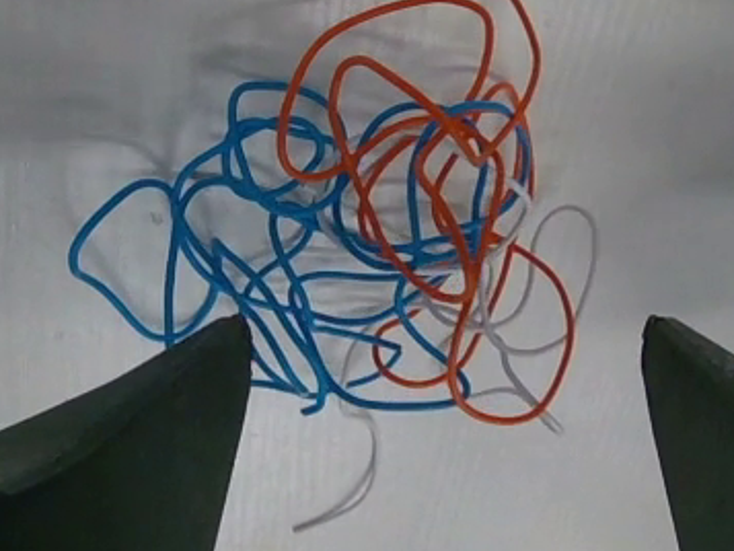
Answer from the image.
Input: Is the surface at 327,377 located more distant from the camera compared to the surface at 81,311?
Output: Yes
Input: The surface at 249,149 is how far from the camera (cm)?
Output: About 19.1 cm from the camera.
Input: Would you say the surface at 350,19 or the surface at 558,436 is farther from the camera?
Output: The surface at 558,436, it's more distant.
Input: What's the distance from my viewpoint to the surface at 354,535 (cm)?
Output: Close to 27.5 cm.
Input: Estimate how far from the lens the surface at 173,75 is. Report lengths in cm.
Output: Roughly 17.7 cm from the viewpoint.
